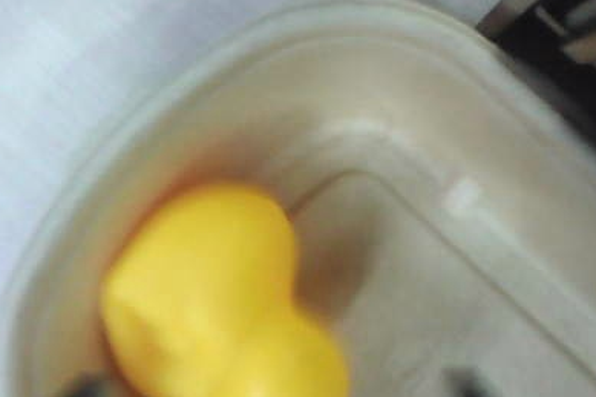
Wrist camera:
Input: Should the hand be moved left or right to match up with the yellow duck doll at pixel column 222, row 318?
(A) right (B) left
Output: B
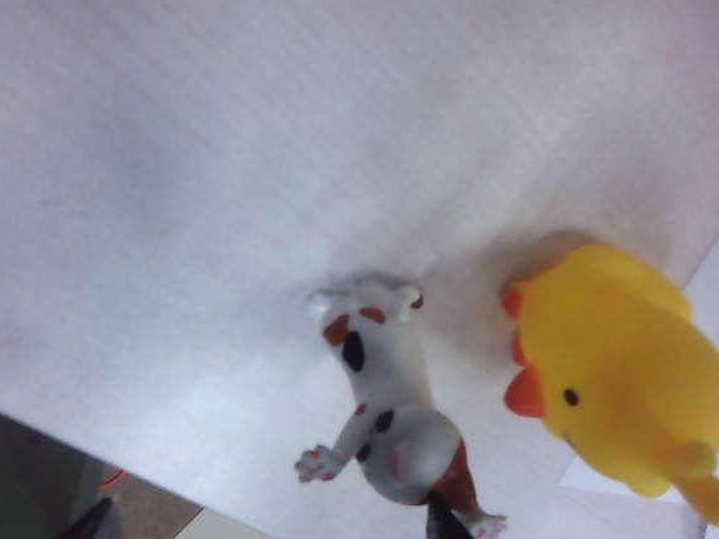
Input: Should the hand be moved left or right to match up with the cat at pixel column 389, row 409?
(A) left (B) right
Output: B
